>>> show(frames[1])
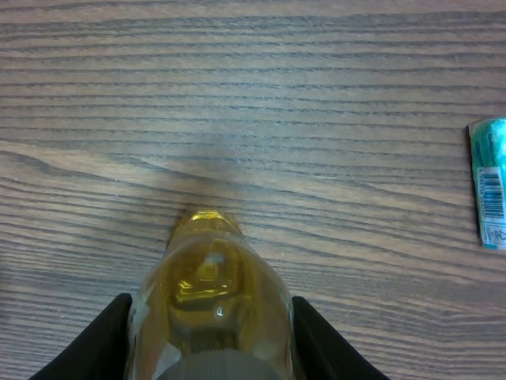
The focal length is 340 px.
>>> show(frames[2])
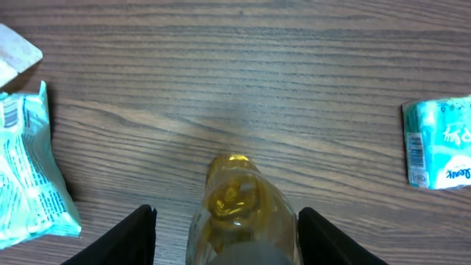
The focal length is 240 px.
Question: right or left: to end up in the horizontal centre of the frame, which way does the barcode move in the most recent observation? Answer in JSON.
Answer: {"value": "left"}

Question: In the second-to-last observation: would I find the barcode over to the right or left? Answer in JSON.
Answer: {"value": "right"}

